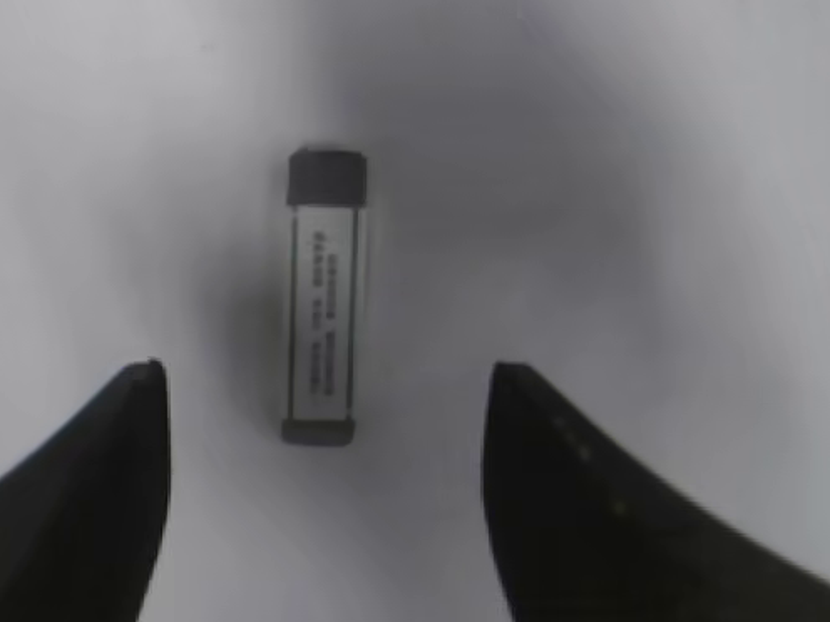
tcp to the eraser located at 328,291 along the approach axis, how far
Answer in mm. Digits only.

47

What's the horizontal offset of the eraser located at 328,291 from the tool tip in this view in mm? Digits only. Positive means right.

1

